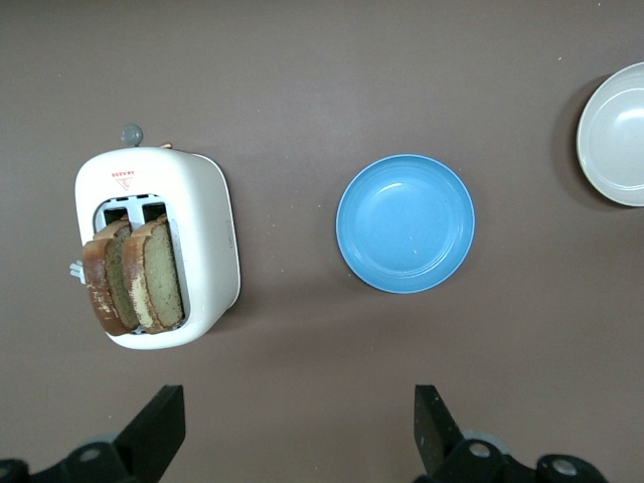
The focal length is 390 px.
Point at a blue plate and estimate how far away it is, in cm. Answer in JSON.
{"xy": [406, 211], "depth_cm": 56.6}
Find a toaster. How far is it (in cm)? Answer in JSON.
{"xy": [142, 183], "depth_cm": 40.4}
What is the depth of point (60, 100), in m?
0.55
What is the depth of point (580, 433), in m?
0.63
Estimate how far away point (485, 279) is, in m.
0.59
